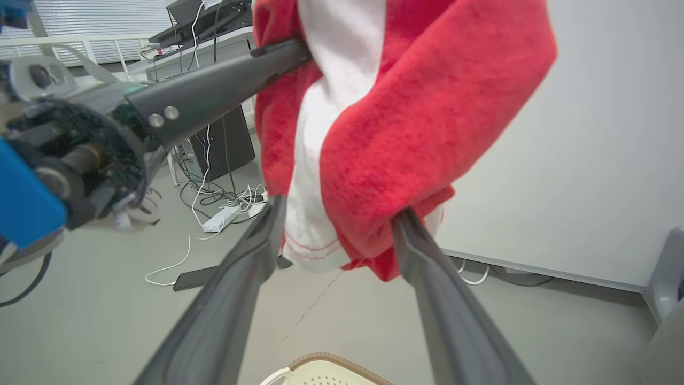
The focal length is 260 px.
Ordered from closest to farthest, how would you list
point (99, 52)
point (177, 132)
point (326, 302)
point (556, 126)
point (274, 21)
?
point (177, 132) < point (274, 21) < point (556, 126) < point (326, 302) < point (99, 52)

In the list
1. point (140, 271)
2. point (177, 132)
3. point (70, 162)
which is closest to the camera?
point (70, 162)

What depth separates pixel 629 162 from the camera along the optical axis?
1.531 ft

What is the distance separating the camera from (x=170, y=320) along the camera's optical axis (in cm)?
76.5

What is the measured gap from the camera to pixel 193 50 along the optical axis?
1077mm

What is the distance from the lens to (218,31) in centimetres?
102.8

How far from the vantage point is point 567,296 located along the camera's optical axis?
64.1 centimetres

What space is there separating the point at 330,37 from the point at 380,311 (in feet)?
2.317

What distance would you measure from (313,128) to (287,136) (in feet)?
0.135

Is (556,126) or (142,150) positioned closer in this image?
(142,150)

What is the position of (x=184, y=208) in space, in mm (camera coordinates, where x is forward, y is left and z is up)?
(1488, 895, -102)

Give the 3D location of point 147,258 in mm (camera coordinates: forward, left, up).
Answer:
(1085, 814, -286)

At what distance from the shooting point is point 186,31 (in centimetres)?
111.9

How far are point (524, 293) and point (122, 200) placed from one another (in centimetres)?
85.2

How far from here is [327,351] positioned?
0.610 metres

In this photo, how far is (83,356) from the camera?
68.0 centimetres

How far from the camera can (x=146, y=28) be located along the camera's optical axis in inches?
91.30

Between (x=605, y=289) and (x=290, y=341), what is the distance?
2.687 feet

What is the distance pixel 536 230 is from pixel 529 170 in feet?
0.509

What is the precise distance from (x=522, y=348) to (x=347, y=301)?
422 mm

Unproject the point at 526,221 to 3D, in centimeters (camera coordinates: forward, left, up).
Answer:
(61.2, -44.5, -7.3)

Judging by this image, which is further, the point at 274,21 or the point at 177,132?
the point at 274,21

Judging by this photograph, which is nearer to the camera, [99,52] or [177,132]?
[177,132]
